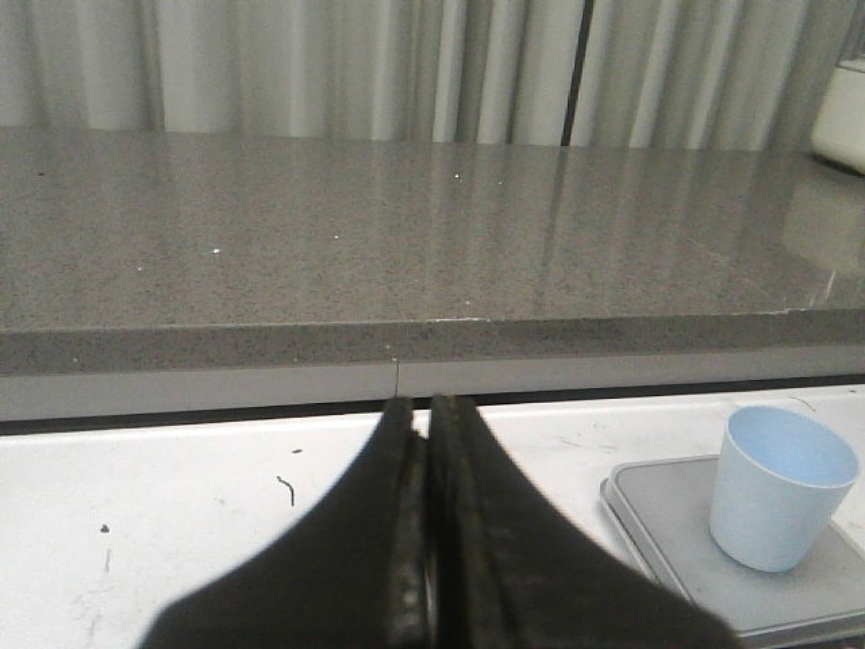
To put the cup at the image centre by turning the camera, should the camera turn left or right? right
To set a cup down as far from the cup as possible, which side of the image should it go on, right or left? left
Bucketing x into two bins where bin 0 is the left half, which does the part of the scale at (812,602) fall in, column 1 or column 0? column 1
